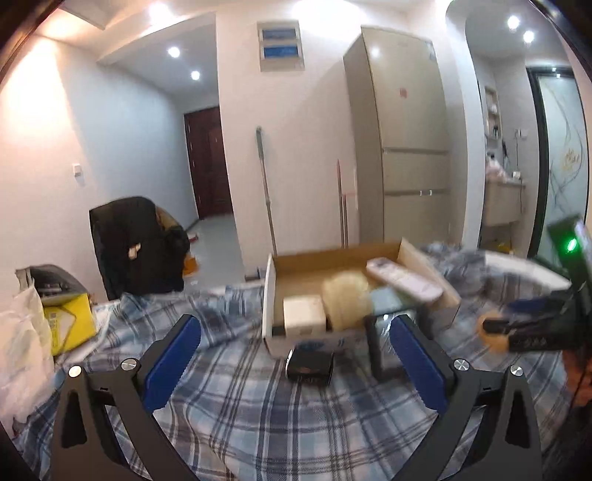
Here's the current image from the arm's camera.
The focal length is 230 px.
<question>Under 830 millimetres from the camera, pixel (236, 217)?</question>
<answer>no</answer>
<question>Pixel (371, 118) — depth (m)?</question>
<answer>In this image, the depth of pixel (371, 118) is roughly 1.12 metres.</answer>
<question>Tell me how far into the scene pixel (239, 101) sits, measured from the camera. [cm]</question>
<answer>From where the picture was taken, pixel (239, 101) is about 133 centimetres away.</answer>
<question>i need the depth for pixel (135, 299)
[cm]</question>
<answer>The distance between the lens and pixel (135, 299) is 32 centimetres.</answer>
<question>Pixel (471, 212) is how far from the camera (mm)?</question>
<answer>In camera coordinates, pixel (471, 212) has a depth of 1353 millimetres.</answer>
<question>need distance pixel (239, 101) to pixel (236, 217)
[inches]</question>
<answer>The vector from pixel (239, 101) to pixel (236, 217) has a length of 34 inches.</answer>
